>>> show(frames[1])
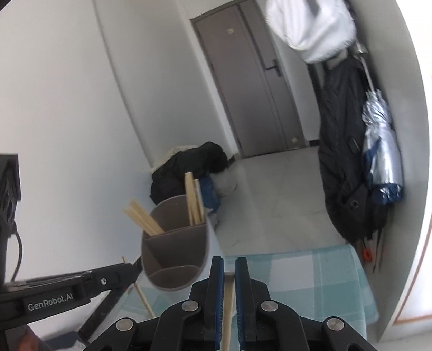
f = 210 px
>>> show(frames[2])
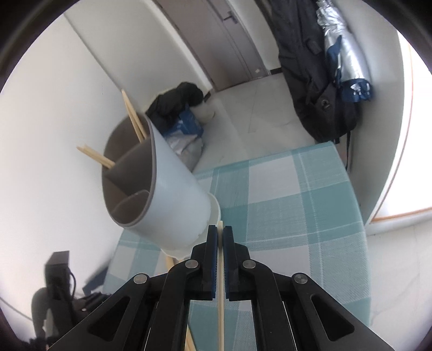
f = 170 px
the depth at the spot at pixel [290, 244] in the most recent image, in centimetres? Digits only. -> 16.4
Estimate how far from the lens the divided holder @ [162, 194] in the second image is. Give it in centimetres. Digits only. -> 14.8
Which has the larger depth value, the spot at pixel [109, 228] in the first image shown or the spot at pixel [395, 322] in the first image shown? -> spot at pixel [109, 228] in the first image shown
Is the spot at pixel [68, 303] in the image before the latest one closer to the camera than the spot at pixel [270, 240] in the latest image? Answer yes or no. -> yes
